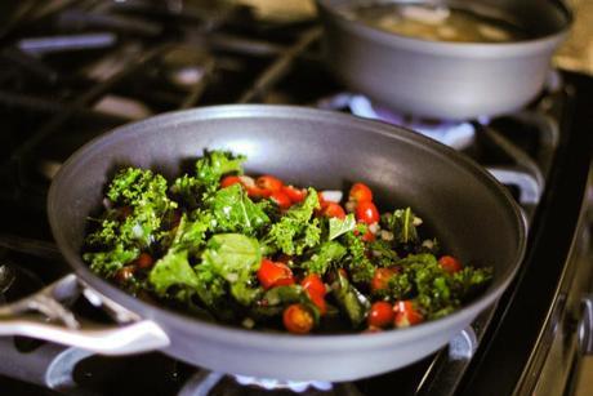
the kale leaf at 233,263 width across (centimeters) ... 4.1
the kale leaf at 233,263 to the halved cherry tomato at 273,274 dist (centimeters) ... 3.0
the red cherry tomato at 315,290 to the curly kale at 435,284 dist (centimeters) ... 6.7
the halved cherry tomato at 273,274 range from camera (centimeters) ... 61.6
